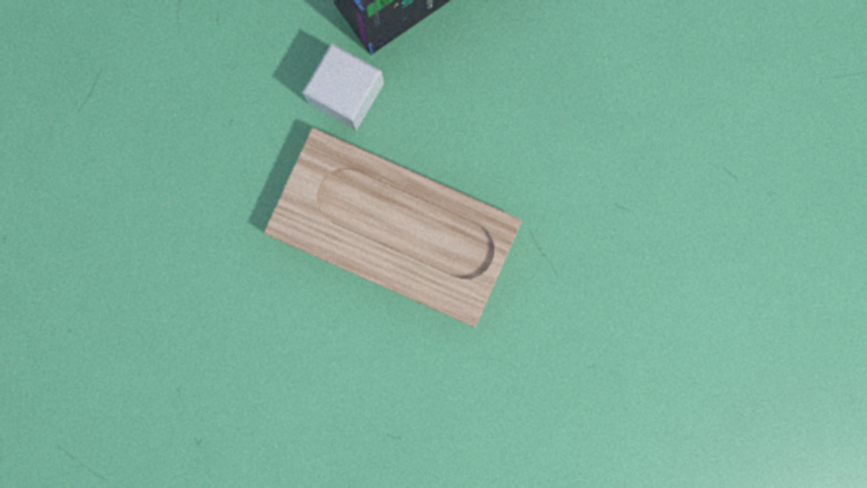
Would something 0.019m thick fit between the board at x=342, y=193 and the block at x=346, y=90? Nope.
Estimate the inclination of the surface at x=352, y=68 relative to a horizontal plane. 1°.
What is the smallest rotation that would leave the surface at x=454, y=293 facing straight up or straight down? 0°.
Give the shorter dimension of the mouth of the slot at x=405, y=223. 0.028m.
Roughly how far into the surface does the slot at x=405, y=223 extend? 0.005m.
